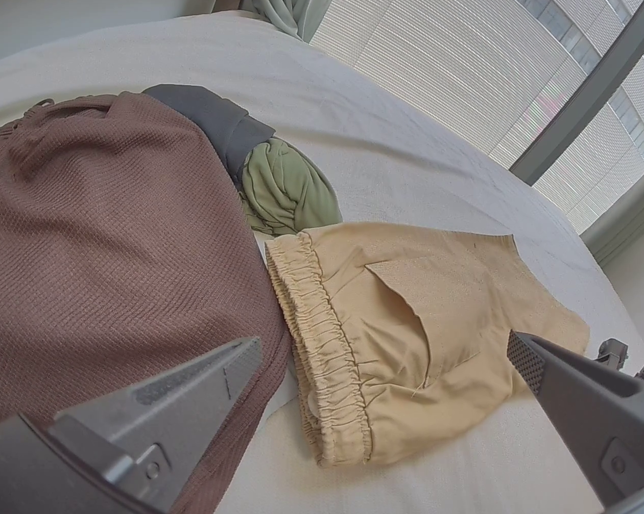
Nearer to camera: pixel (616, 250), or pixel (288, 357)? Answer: pixel (288, 357)
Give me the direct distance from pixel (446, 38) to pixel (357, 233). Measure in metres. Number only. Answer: 1.170
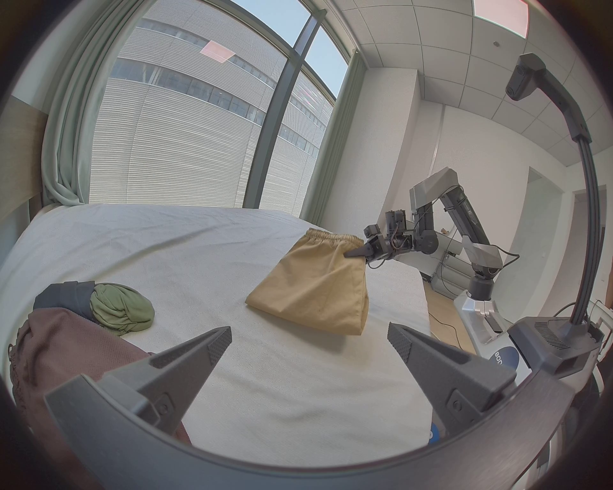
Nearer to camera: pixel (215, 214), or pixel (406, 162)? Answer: pixel (215, 214)
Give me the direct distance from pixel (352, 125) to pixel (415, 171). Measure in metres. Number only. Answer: 1.241
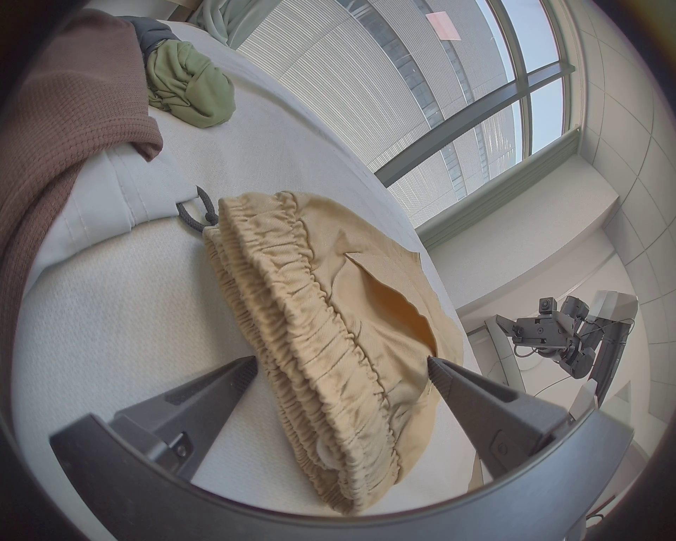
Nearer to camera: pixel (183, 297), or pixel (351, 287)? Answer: pixel (183, 297)
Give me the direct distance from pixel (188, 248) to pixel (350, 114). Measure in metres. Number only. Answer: 1.273
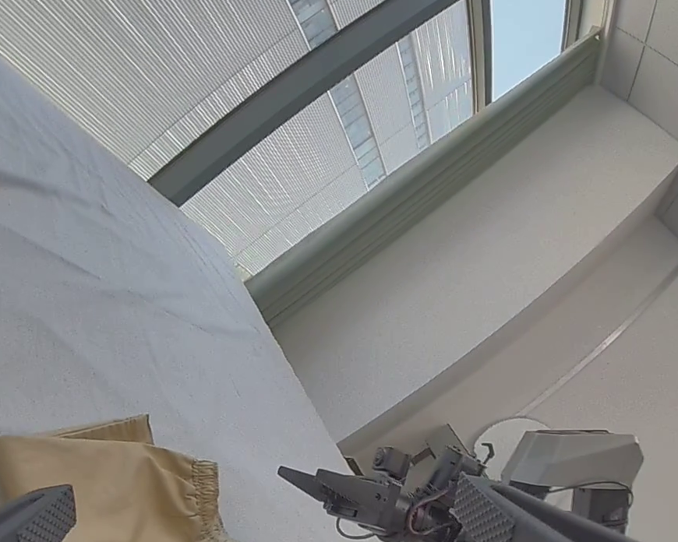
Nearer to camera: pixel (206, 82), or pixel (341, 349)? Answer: pixel (206, 82)
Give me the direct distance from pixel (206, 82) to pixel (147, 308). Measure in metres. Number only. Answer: 0.997
